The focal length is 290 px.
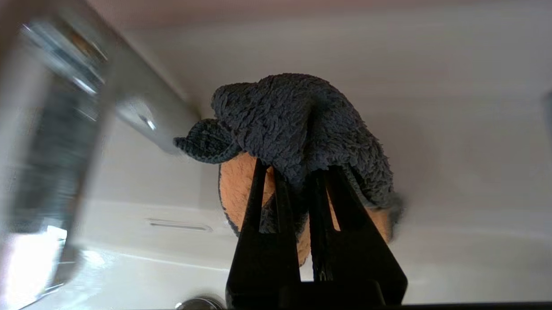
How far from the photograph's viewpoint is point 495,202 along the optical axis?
19.3cm

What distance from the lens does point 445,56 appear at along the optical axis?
22.9 cm

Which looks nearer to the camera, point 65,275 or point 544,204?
point 544,204

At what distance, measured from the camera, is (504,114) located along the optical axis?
0.213 metres

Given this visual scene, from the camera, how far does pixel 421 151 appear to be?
216 mm

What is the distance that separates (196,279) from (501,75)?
0.363 metres

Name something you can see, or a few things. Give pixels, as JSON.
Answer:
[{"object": "towel", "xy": [299, 127]}]

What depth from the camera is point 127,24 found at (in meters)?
0.254

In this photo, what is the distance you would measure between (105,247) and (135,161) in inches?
6.92

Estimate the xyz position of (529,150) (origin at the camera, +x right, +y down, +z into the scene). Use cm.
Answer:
(17.7, -0.3, 20.0)

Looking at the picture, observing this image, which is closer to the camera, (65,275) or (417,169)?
(417,169)

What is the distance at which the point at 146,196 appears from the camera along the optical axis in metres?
0.254

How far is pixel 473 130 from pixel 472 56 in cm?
6.1

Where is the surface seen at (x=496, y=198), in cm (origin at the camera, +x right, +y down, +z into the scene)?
(15.0, 2.9, 19.3)

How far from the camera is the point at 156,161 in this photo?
264 millimetres

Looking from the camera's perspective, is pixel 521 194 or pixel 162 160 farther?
pixel 162 160

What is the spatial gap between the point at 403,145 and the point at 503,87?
0.296ft

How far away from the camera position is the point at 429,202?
0.202 m
